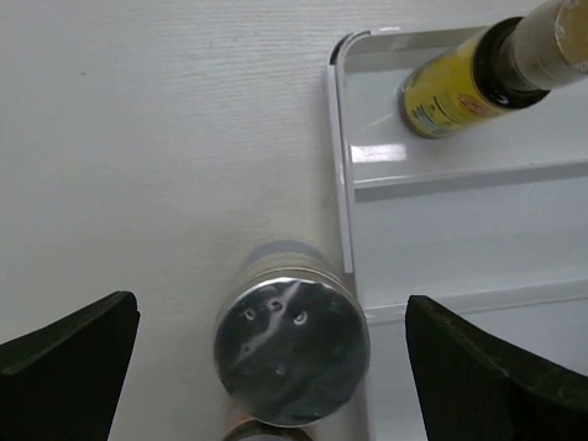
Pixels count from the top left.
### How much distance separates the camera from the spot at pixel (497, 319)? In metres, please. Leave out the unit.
0.320

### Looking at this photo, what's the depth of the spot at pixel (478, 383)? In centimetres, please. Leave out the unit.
9.1

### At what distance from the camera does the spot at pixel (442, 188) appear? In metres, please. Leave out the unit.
0.311

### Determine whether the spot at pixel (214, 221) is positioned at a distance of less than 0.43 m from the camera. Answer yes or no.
Yes.

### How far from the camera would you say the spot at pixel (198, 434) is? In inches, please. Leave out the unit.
12.7

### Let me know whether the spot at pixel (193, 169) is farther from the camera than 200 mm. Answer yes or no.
Yes.

